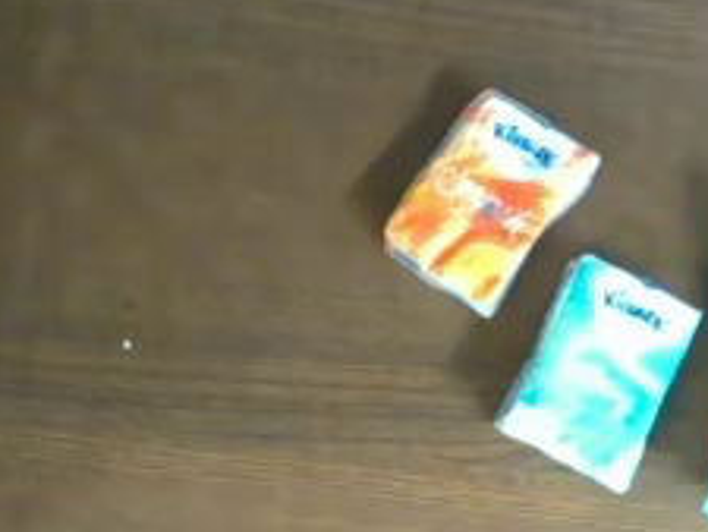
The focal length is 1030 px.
<question>what is distance between point (184, 514) and point (250, 495)
1. 0.003 metres
2. 0.026 metres
3. 0.012 metres
4. 0.006 metres</question>
<answer>2</answer>
<question>Work out how far point (184, 514) is from the camera's viewpoint.
1. 0.400 metres
2. 0.102 metres
3. 0.202 metres
4. 0.791 metres</question>
<answer>1</answer>
<question>Distance of point (196, 502) relative to point (634, 266)?
1. 0.447 metres
2. 0.298 metres
3. 0.670 metres
4. 0.198 metres</question>
<answer>4</answer>
